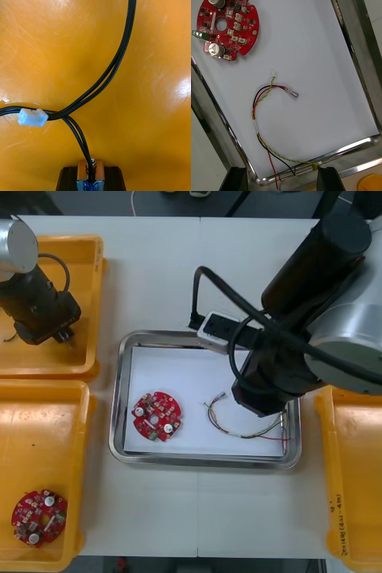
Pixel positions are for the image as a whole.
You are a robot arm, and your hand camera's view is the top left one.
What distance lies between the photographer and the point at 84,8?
0.060 m

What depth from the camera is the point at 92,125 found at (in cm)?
8.4

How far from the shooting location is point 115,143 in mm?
90

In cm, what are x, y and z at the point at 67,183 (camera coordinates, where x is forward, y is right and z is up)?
(8.3, -1.5, -4.8)

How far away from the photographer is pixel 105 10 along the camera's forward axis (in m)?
0.061

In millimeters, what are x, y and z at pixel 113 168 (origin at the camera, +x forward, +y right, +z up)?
(93, 11, -44)

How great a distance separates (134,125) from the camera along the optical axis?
0.085 m

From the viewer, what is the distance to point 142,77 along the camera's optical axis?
0.074 m

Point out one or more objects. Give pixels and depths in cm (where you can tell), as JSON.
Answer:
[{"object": "white plug", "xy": [33, 117], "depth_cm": 5.2}, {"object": "black cable", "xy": [115, 61]}]

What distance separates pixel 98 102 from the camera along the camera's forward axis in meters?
0.078

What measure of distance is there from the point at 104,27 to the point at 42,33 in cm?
2.5

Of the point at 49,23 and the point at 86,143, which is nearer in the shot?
the point at 49,23

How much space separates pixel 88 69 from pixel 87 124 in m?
0.030

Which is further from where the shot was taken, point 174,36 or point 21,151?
point 21,151

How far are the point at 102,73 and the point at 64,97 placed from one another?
2.1 cm

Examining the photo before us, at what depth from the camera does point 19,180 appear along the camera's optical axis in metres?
0.100

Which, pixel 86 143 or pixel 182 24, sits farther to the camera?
pixel 86 143

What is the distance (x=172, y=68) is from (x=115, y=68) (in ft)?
0.096
